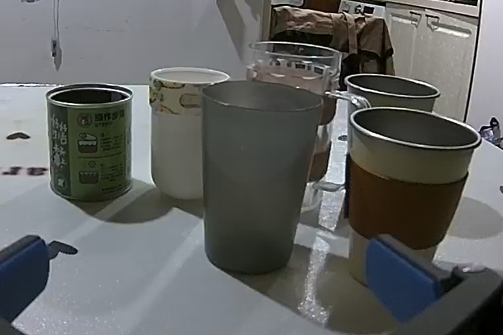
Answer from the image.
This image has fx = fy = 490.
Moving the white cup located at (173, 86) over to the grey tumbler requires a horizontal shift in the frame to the right.
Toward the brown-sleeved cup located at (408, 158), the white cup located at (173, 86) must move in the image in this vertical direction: down.
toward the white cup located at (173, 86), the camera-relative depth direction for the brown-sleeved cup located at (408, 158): farther
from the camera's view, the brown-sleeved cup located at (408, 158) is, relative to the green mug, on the right.
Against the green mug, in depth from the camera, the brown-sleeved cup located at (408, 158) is closer.
